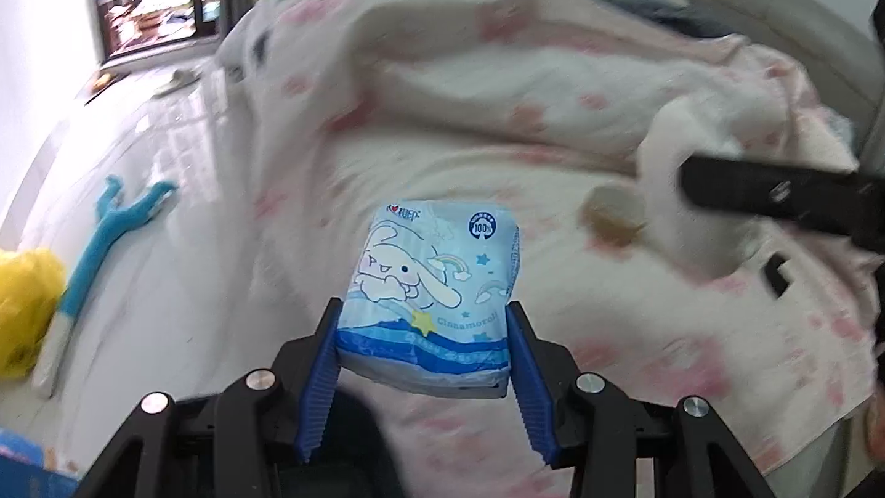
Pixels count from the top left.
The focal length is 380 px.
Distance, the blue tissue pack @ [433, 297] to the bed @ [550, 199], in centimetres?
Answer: 17.1cm
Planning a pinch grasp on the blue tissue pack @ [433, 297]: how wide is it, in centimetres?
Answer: 5.4cm
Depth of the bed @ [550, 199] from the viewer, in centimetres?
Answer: 26.0cm
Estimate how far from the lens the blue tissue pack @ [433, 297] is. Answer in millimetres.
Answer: 117mm
